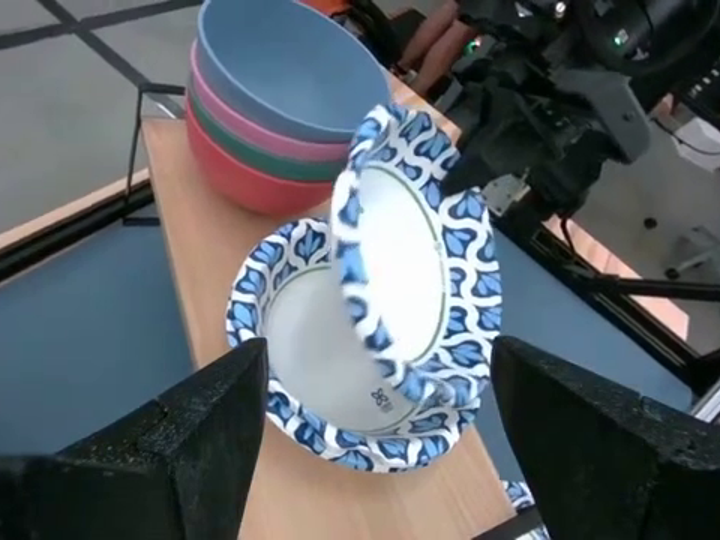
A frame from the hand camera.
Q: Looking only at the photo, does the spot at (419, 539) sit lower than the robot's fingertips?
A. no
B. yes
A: B
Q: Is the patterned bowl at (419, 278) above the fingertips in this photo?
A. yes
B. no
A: A
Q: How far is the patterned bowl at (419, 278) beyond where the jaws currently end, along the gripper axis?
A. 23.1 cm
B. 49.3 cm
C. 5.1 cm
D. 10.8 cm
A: A
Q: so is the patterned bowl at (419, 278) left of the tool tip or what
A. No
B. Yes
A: A
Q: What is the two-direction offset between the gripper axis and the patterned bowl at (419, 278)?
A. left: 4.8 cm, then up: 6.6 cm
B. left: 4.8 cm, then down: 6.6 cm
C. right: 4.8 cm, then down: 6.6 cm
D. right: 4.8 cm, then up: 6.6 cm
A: C
